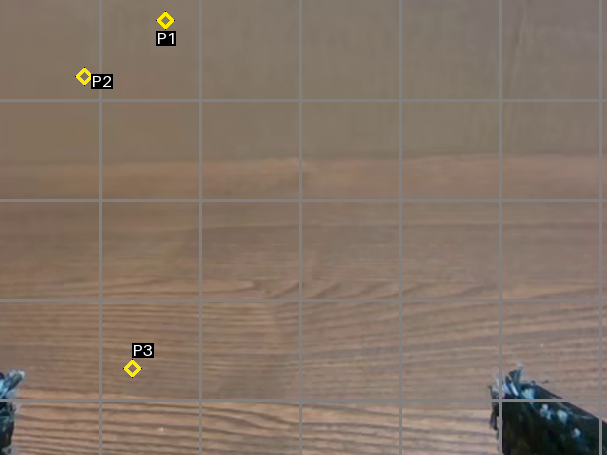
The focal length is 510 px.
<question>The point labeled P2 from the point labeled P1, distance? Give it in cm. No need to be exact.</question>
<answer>Around 13 cm.</answer>
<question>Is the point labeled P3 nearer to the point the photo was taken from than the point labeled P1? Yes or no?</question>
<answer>Yes.</answer>
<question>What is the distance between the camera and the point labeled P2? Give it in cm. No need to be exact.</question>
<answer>Around 59 cm.</answer>
